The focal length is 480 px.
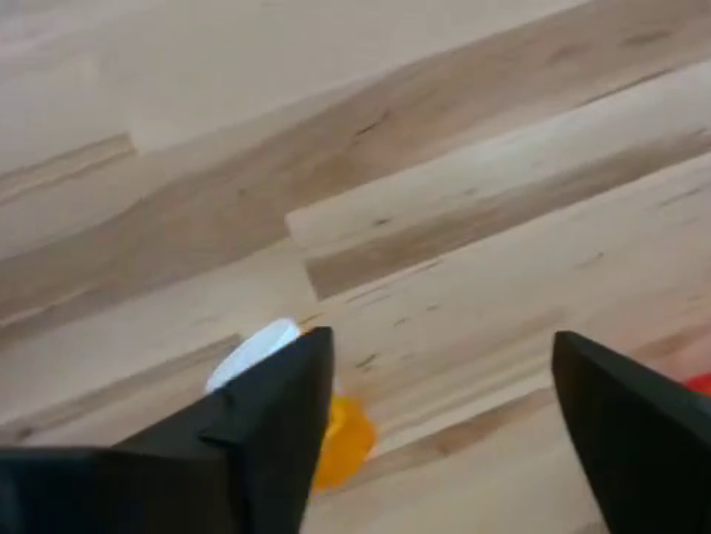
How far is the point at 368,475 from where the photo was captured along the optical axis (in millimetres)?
250

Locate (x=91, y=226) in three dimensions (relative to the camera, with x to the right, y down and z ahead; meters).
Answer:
(-0.112, -0.017, 0.217)

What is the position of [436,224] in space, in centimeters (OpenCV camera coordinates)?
(3.9, -2.0, 22.8)

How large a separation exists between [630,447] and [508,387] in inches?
7.18

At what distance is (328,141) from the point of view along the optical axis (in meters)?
0.218

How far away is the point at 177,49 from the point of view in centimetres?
20.7

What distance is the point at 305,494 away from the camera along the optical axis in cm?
8.9

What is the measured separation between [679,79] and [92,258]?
290mm

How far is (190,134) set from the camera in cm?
21.4

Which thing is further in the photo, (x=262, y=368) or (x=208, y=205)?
(x=208, y=205)

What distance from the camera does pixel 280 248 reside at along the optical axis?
22.5cm

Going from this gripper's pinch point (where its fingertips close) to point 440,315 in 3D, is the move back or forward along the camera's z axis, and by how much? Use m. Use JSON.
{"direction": "forward", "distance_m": 0.129}

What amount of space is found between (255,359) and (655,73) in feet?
0.781

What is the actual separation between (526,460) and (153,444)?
24.6 cm

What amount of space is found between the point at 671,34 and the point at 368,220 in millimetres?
176

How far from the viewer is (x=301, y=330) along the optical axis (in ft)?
0.764

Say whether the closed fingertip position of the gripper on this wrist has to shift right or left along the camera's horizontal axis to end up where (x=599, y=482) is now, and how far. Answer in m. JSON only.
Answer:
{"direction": "right", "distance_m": 0.023}

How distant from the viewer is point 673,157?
23.1 centimetres

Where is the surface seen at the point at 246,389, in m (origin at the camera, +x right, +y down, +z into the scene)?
(-0.016, 0.019, 0.076)

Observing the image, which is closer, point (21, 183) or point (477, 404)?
point (21, 183)

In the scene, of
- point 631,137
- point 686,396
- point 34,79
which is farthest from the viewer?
point 631,137

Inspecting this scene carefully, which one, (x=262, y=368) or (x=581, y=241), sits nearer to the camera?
(x=262, y=368)

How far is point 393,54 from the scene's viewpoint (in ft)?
0.699

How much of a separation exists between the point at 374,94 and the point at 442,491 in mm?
207

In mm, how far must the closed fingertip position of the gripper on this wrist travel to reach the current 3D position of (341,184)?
131

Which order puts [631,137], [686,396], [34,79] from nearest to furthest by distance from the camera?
[686,396], [34,79], [631,137]

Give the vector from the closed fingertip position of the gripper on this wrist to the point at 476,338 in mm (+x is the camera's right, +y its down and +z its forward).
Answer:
(40, 17, 133)
